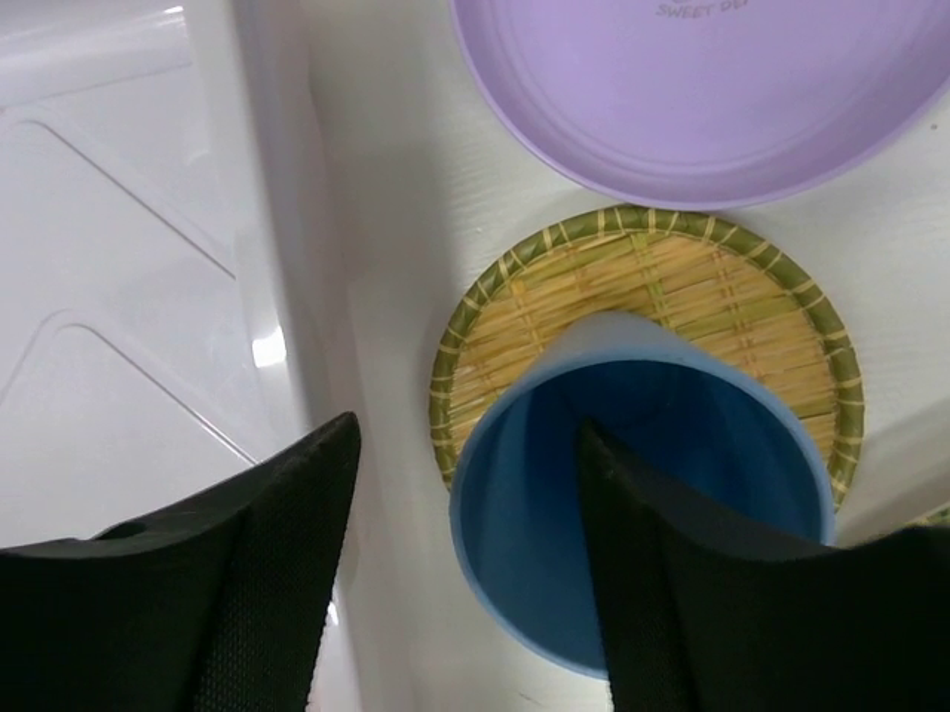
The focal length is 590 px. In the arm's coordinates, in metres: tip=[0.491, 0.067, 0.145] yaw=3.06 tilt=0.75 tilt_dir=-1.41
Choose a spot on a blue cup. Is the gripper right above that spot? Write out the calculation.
Blue cup: pixel (690, 414)
Where the gripper would land: (465, 426)
Offset right in the picture ~ 0.068 m
Offset up in the picture ~ -0.019 m, after correcting for the viewing angle (in raw pixels, the point is above the landing spot)
Picture right, in the arm's axes = (cos(yaw), sin(yaw)) = (cos(3.06), sin(3.06)) = (-0.997, 0.082)
Picture up, in the arm's axes = (-sin(yaw), cos(yaw)) = (-0.082, -0.997)
Move = offset right * picture right + offset up * picture up = 0.068 * (-0.997, 0.082) + (-0.019) * (-0.082, -0.997) = (-0.066, 0.025) m
Target = tip + move = (0.491, 0.067) + (-0.066, 0.025) = (0.425, 0.092) m
Length of the move = sqrt((-0.066)**2 + 0.025**2) = 0.071 m
Lined up (within 0.02 m)? 0.071 >= 0.02, so no
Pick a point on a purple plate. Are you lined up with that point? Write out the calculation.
Purple plate: pixel (690, 104)
Where the gripper would land: (465, 426)
Offset right in the picture ~ 0.063 m
Offset up in the picture ~ 0.105 m
Picture right, in the arm's axes = (cos(yaw), sin(yaw)) = (cos(3.06), sin(3.06)) = (-0.997, 0.082)
Picture up, in the arm's axes = (-sin(yaw), cos(yaw)) = (-0.082, -0.997)
Move = offset right * picture right + offset up * picture up = 0.063 * (-0.997, 0.082) + 0.105 * (-0.082, -0.997) = (-0.071, -0.100) m
Target = tip + move = (0.491, 0.067) + (-0.071, -0.100) = (0.420, -0.033) m
Length of the move = sqrt((-0.071)**2 + (-0.100)**2) = 0.123 m
Lined up (within 0.02 m)? 0.123 >= 0.02, so no
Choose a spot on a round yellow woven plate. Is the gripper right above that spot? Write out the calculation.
Round yellow woven plate: pixel (693, 273)
Where the gripper would land: (465, 426)
Offset right in the picture ~ 0.066 m
Offset up in the picture ~ 0.038 m
Picture right, in the arm's axes = (cos(yaw), sin(yaw)) = (cos(3.06), sin(3.06)) = (-0.997, 0.082)
Picture up, in the arm's axes = (-sin(yaw), cos(yaw)) = (-0.082, -0.997)
Move = offset right * picture right + offset up * picture up = 0.066 * (-0.997, 0.082) + 0.038 * (-0.082, -0.997) = (-0.069, -0.032) m
Target = tip + move = (0.491, 0.067) + (-0.069, -0.032) = (0.422, 0.035) m
Length of the move = sqrt((-0.069)**2 + (-0.032)**2) = 0.076 m
Lined up (within 0.02 m)? 0.076 >= 0.02, so no
